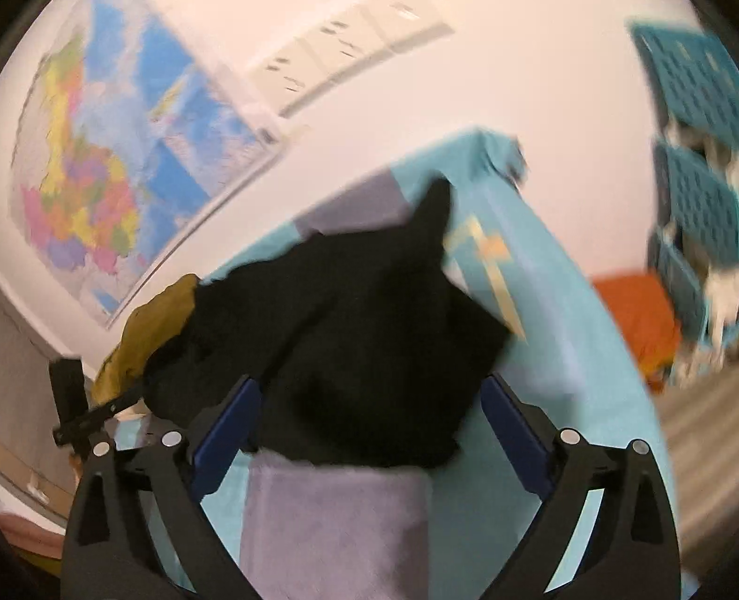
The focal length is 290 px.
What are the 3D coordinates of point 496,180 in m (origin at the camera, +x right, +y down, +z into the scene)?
(0.148, -0.139, 0.294)

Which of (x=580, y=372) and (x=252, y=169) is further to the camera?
(x=252, y=169)

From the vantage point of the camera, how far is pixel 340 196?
0.391 m

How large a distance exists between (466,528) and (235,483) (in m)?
0.200

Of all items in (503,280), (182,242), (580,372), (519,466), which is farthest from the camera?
(182,242)

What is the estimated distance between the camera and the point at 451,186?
333mm

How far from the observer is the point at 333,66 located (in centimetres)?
26.0

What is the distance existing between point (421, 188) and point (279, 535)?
0.404 m

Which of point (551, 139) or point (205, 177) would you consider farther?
point (205, 177)

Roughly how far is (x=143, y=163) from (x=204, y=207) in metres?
0.151

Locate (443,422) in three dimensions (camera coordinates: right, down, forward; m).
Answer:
(0.042, 0.070, 0.152)

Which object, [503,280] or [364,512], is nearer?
[364,512]

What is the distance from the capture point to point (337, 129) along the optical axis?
325mm

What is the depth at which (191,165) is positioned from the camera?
0.353 m

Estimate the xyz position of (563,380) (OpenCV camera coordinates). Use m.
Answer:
(0.113, 0.046, 0.136)

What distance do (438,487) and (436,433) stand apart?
3.2 cm

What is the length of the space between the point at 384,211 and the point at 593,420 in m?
0.344

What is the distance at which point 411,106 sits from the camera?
11.62 inches

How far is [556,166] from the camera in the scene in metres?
0.337

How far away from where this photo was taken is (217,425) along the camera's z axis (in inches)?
2.88

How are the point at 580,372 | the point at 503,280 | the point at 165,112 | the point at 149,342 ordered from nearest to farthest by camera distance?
the point at 580,372, the point at 503,280, the point at 165,112, the point at 149,342

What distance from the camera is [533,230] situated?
217 millimetres

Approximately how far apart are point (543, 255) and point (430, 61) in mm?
260
